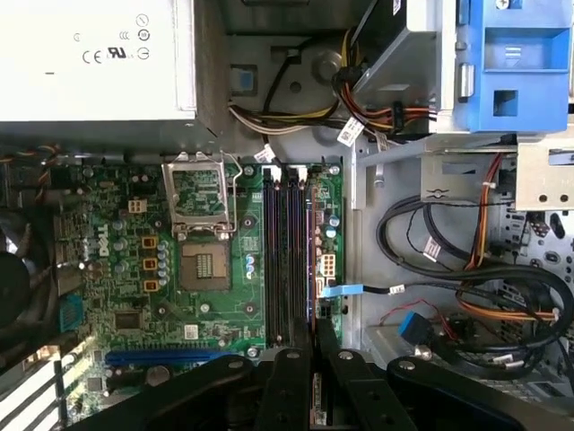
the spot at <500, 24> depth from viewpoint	5.6 inches.
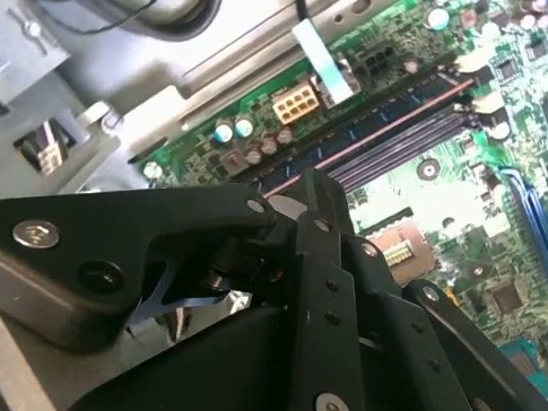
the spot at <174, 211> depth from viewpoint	3.8 inches.
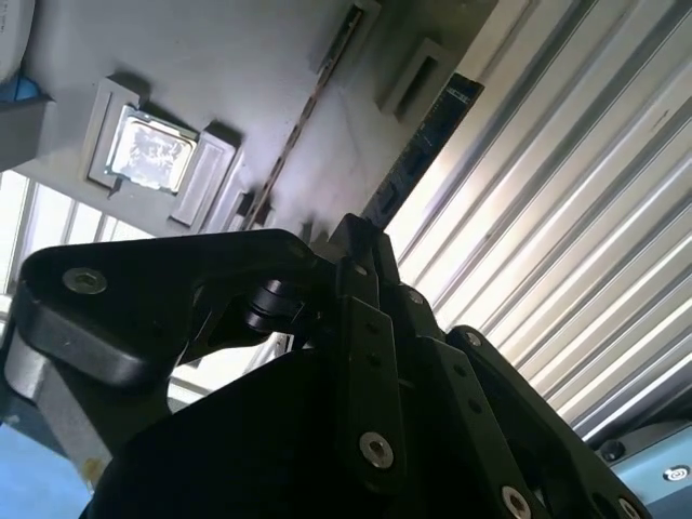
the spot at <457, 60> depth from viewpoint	7.7 inches.
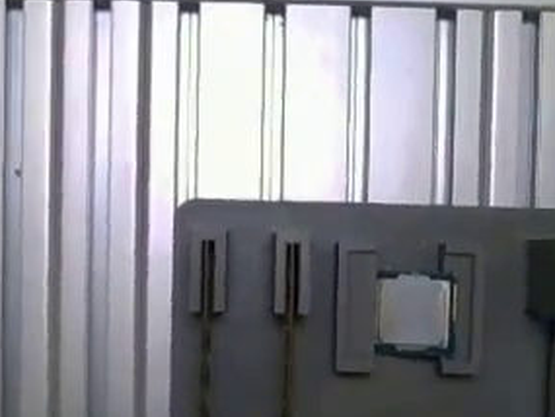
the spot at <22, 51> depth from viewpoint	14.0 inches.
